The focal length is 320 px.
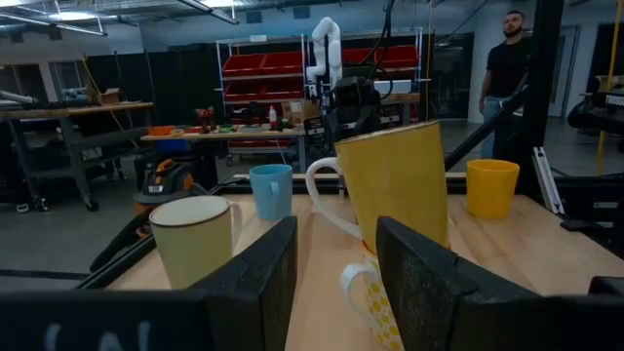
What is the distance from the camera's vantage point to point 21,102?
356.5cm

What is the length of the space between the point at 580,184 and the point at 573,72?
5.890m

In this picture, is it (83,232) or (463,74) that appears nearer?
(83,232)

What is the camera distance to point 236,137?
312.0 centimetres

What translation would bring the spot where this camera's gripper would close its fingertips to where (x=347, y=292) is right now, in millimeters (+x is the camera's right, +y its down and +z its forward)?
(23, 92, 200)

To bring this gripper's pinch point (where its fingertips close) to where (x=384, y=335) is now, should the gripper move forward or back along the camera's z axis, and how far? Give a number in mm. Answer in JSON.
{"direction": "forward", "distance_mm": 200}

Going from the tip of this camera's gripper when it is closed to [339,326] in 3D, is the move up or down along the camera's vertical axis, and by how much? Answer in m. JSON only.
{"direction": "down", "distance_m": 0.144}

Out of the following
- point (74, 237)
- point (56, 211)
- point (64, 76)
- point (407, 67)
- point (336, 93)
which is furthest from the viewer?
point (64, 76)

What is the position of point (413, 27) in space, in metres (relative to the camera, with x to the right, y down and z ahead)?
(1.565, -2.372, 4.927)

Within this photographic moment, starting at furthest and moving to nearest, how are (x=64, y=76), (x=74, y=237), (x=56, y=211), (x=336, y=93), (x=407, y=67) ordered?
1. (x=64, y=76)
2. (x=407, y=67)
3. (x=56, y=211)
4. (x=74, y=237)
5. (x=336, y=93)

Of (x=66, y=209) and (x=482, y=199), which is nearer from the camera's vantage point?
(x=482, y=199)

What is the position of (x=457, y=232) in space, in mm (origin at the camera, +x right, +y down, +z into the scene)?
(254, 95, 556)

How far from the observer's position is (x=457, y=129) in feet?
16.626

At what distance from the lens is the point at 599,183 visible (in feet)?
2.284

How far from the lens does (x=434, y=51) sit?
5169 mm

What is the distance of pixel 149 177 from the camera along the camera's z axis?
244.2 cm

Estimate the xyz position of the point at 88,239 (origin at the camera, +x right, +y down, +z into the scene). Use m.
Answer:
(-2.016, 0.540, 2.790)

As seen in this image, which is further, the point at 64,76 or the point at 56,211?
the point at 64,76

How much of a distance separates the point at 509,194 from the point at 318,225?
1.198 ft

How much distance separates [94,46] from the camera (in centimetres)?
503.9

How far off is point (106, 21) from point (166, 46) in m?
1.009

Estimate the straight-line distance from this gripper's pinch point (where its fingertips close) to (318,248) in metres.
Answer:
0.421

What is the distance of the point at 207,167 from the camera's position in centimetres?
325.2

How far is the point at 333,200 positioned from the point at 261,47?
16.124ft

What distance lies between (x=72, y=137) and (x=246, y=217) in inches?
148.65

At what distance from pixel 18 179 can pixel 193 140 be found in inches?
84.77

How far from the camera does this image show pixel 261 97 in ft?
14.674
